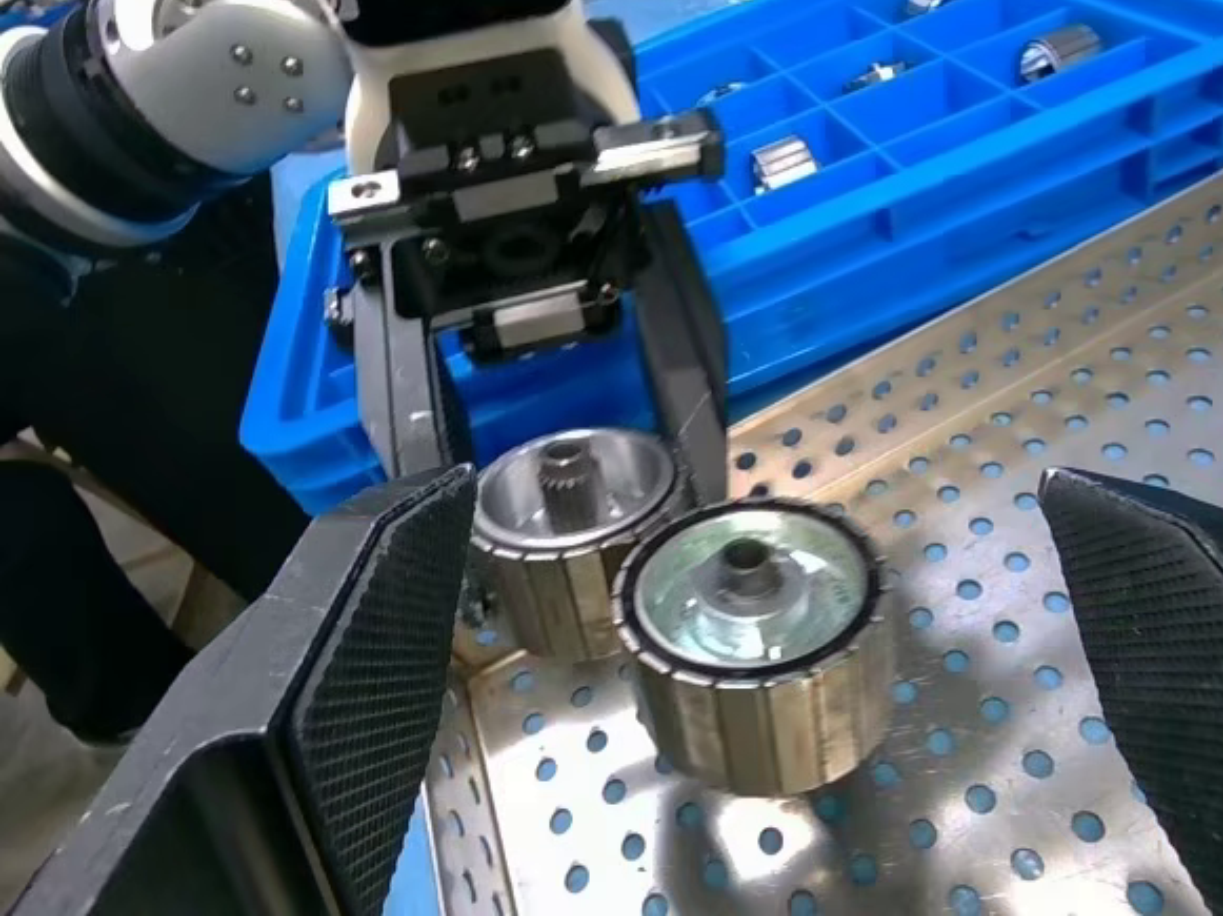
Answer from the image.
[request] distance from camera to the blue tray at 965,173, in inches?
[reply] The camera depth at the blue tray at 965,173 is 9.8 inches.
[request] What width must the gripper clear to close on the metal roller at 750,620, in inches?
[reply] The physical width of the metal roller at 750,620 comes out to 1.4 inches.
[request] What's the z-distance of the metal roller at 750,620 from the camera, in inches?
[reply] The metal roller at 750,620 sits 4.8 inches from the camera.
